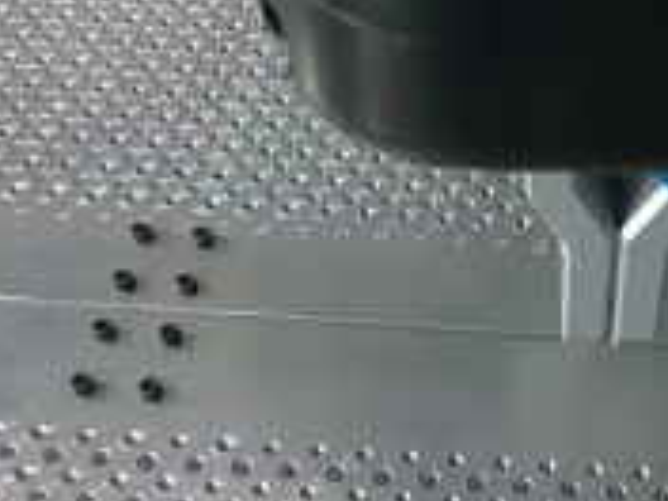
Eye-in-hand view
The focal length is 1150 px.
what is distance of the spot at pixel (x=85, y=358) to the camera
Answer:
Looks like 55.1cm.
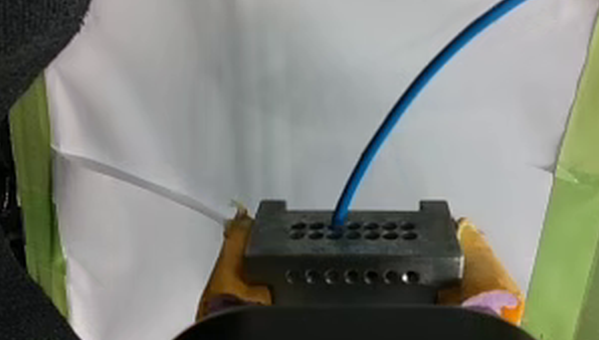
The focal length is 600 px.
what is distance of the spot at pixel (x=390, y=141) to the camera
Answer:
Looks like 34.3cm.
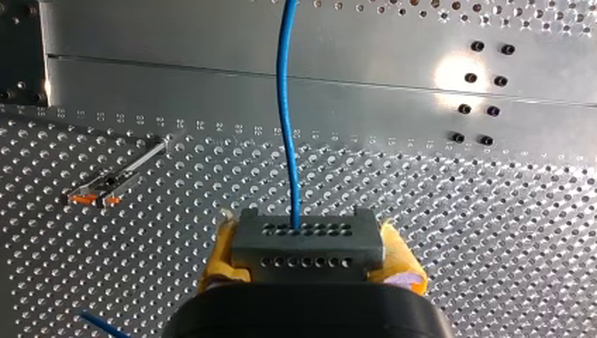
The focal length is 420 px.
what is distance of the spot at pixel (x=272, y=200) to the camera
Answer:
Looks like 46.3cm.
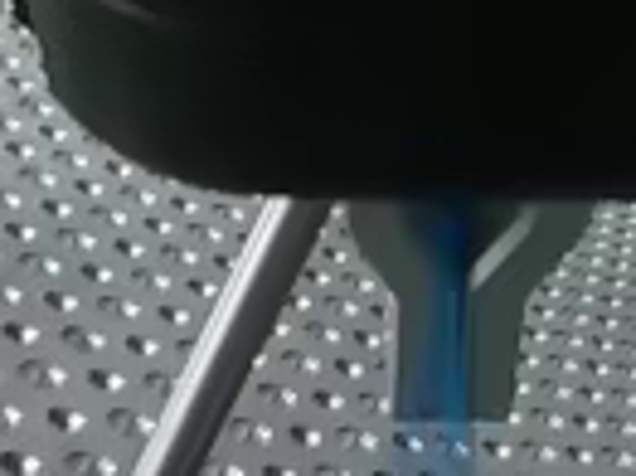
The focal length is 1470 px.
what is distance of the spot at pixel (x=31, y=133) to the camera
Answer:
Looks like 39.0cm.
